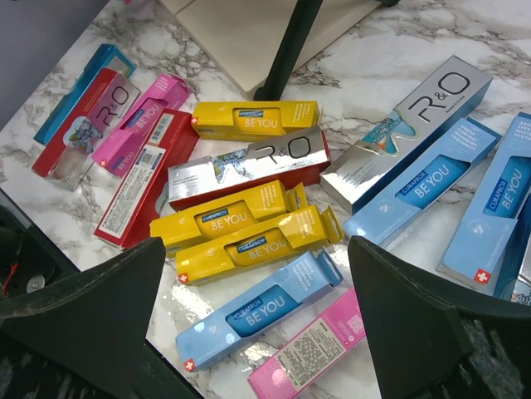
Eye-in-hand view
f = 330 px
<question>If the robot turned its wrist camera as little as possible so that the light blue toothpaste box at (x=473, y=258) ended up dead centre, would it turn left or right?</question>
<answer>right</answer>
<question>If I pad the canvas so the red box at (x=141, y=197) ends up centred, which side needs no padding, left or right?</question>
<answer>right</answer>
